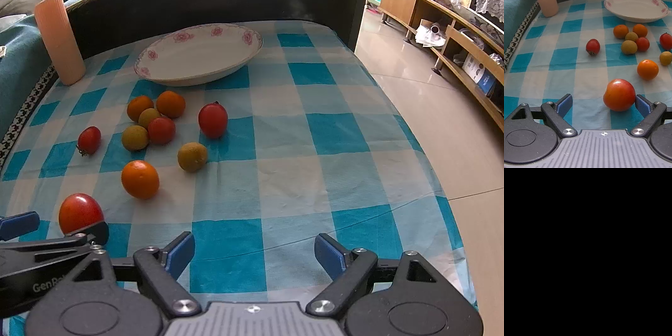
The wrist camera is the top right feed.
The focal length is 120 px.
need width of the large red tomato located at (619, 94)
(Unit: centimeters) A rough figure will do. ~4 cm.
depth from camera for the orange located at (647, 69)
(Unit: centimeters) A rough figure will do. ~17 cm.
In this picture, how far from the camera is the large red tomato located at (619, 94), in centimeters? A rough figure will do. ~13 cm.
